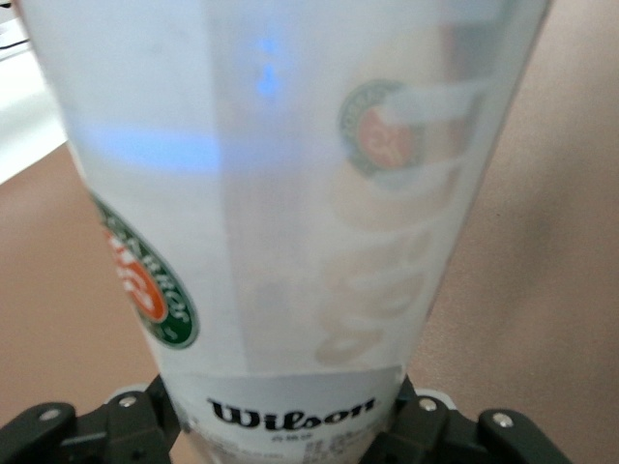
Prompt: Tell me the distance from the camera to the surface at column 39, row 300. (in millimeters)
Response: 250

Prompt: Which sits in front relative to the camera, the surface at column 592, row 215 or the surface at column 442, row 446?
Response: surface at column 442, row 446

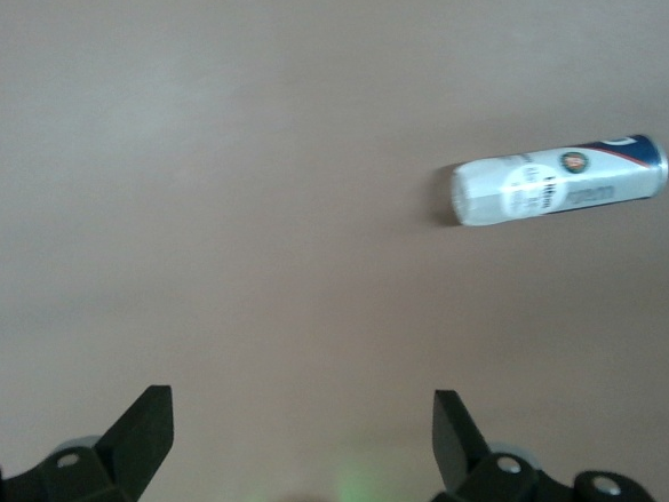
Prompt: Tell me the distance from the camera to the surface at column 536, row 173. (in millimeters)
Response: 474

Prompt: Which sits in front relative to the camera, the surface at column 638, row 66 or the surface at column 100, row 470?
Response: surface at column 100, row 470

